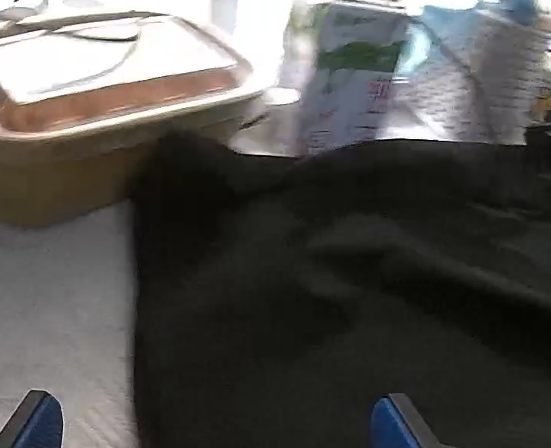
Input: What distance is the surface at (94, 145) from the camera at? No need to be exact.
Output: 178 millimeters
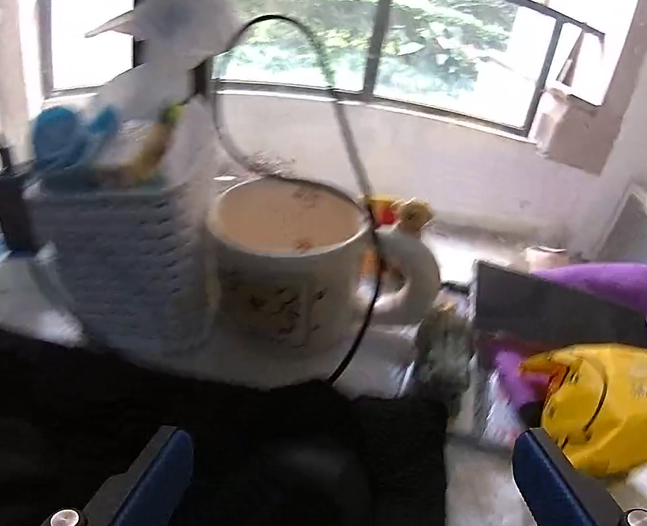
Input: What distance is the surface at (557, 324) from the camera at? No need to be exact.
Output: 259 millimeters
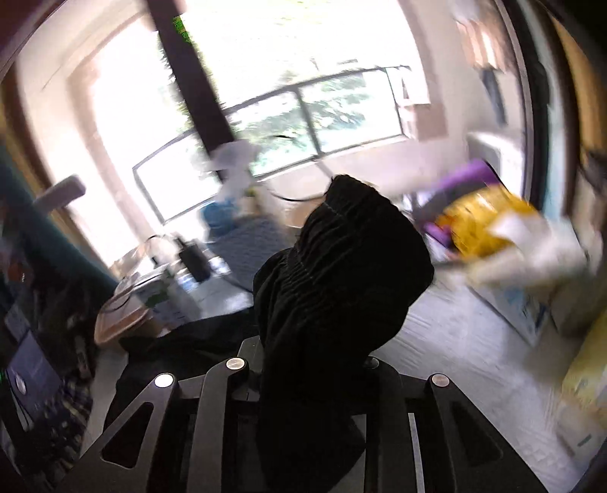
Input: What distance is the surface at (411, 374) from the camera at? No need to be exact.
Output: 181 millimeters
